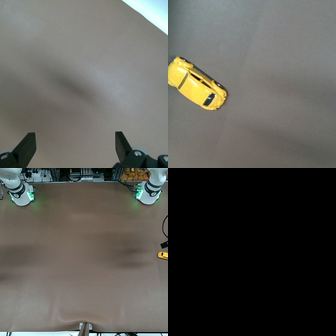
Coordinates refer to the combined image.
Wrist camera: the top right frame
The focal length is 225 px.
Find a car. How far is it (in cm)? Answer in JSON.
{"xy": [195, 84], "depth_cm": 34.7}
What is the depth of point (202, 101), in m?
0.357
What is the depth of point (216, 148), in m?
0.417
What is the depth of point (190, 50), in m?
0.365
